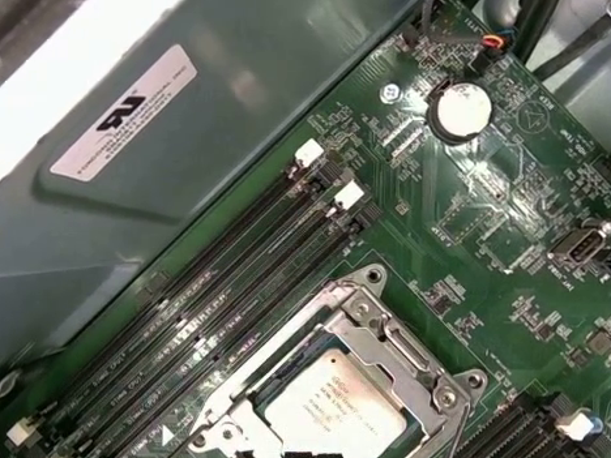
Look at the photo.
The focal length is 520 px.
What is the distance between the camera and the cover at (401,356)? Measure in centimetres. 19.2
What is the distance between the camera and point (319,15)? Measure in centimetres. 13.0
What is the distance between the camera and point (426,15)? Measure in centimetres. 17.9
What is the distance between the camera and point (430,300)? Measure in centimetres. 19.9
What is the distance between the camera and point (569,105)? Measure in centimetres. 21.7
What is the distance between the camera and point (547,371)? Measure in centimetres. 19.9
